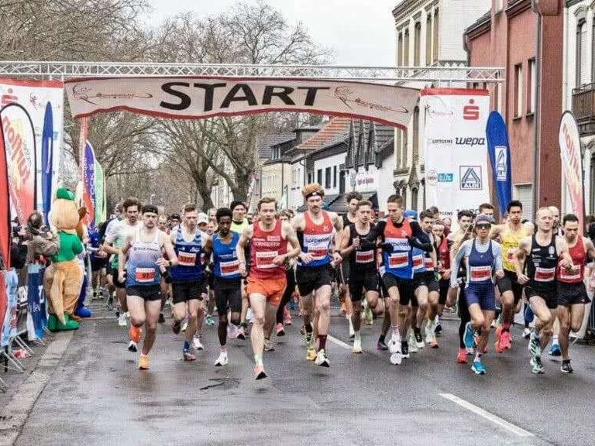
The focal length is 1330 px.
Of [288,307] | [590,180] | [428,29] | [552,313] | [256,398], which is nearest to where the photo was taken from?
[256,398]

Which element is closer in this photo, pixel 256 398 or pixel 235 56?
pixel 256 398

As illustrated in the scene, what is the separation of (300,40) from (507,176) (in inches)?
2168

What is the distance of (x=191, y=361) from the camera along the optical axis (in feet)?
50.7

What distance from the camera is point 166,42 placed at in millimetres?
68049

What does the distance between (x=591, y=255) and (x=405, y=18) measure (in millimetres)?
45710

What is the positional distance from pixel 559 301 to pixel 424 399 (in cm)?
313

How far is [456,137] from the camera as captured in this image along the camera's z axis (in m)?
25.8

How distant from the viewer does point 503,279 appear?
52.2 feet

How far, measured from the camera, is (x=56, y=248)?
18.6 metres

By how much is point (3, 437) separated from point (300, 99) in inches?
661

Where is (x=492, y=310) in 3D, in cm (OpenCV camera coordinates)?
(222, 99, 1510)

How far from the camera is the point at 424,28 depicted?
5534cm

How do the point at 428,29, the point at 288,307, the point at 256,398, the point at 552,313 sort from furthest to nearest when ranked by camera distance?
the point at 428,29 > the point at 288,307 > the point at 552,313 > the point at 256,398

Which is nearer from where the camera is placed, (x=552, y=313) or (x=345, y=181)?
(x=552, y=313)

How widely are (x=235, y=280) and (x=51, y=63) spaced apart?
10.1 m

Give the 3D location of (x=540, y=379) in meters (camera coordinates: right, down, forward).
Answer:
(2.52, 1.62, 13.72)

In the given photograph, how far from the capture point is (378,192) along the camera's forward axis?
2461 inches

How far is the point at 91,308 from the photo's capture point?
85.5ft

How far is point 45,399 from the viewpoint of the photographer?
12.0m

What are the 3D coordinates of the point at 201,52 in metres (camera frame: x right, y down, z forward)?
(-5.50, -9.83, 76.29)

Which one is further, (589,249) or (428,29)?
(428,29)

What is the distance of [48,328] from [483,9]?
36016 mm
